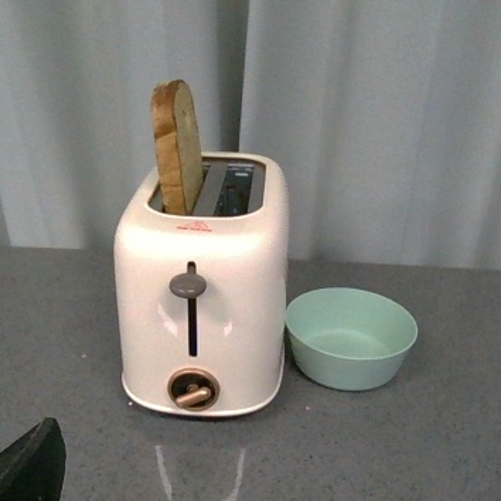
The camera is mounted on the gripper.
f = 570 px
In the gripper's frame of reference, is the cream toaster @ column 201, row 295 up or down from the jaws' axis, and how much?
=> 10.7 centimetres down
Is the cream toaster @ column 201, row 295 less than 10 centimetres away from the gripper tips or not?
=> No
